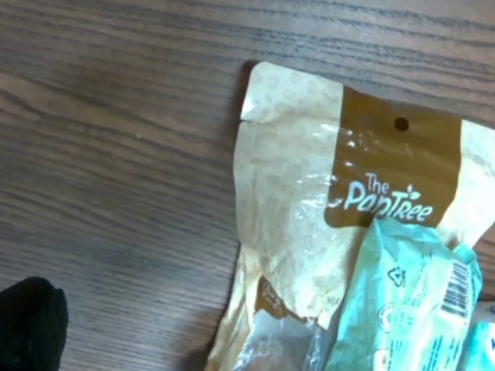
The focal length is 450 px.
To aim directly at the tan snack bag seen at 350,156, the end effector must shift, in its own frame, down.
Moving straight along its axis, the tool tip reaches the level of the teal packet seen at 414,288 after 82 mm.
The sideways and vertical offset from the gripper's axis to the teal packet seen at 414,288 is 61 mm right and 73 mm down.
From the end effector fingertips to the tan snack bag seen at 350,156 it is 114 mm.
